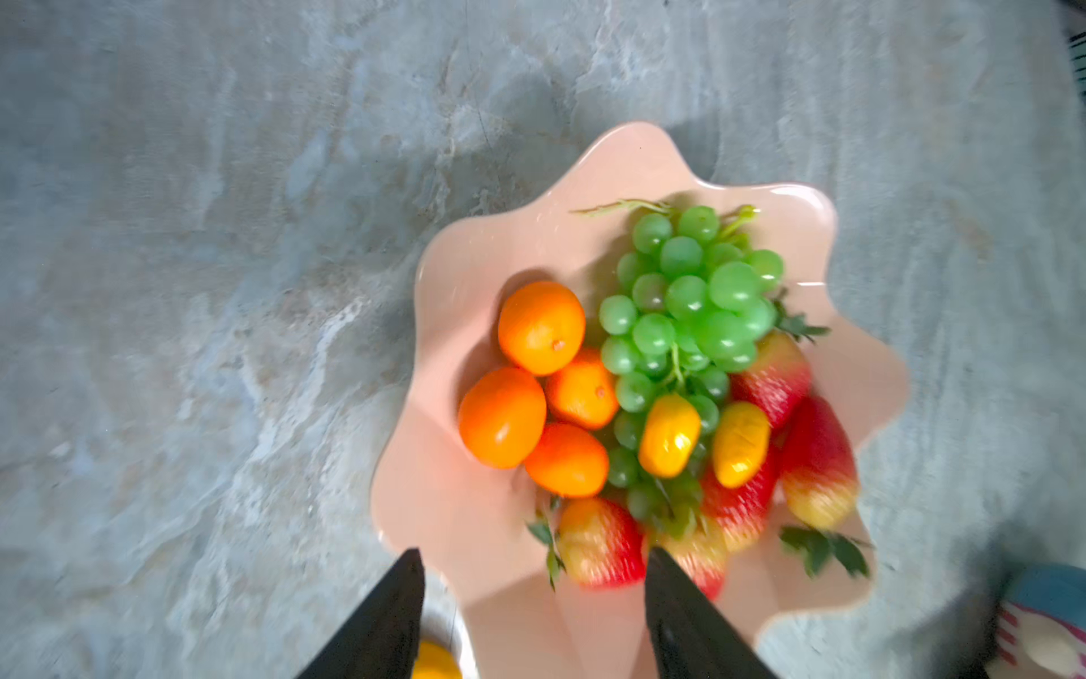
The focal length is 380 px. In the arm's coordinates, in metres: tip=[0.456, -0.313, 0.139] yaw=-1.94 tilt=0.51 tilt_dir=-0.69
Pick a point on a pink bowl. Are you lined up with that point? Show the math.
Pink bowl: at (454, 507)
Where the gripper would land: (500, 473)
Offset right in the picture ≈ -0.021 m
Offset up in the picture ≈ -0.015 m
Picture right, in the arm's axes = (cos(yaw), sin(yaw)) = (cos(-1.94), sin(-1.94)) = (-0.361, -0.933)
Picture up, in the arm's axes = (-sin(yaw), cos(yaw)) = (0.933, -0.361)
Move = offset right × picture right + offset up × picture up = -0.021 × (-0.361, -0.933) + (-0.015) × (0.933, -0.361) = (-0.006, 0.025) m
Target = tip + move = (0.456, -0.313) + (-0.006, 0.025) = (0.450, -0.288) m
Length of the move = √((-0.006)² + 0.025²) = 0.026 m
Lined up (within 0.02 m)? 0.026 ≥ 0.02, so no
